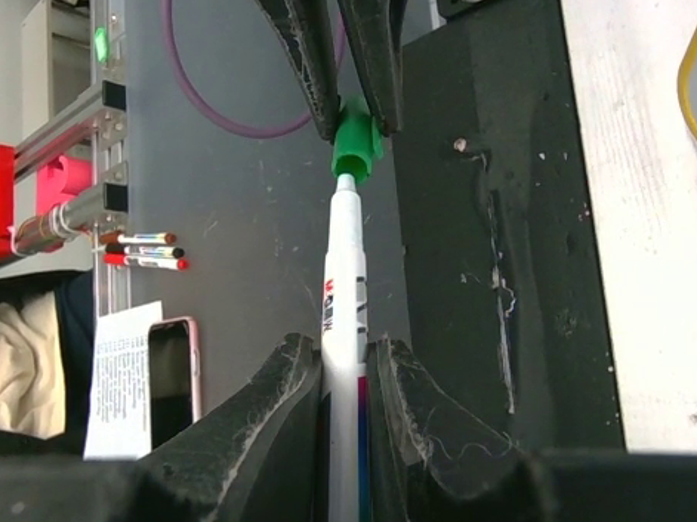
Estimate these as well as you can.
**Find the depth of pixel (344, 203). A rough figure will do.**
approx. 16 centimetres

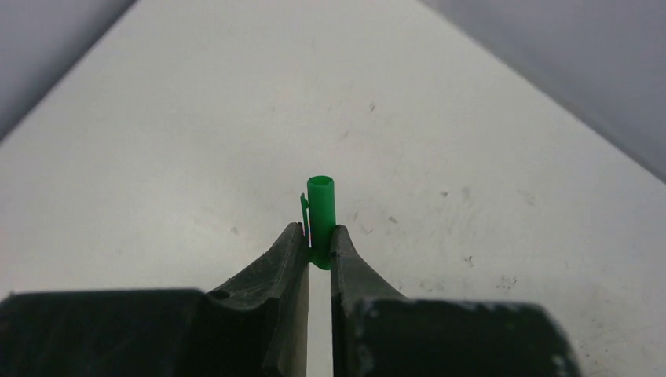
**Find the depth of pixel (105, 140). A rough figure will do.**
approx. 35 centimetres

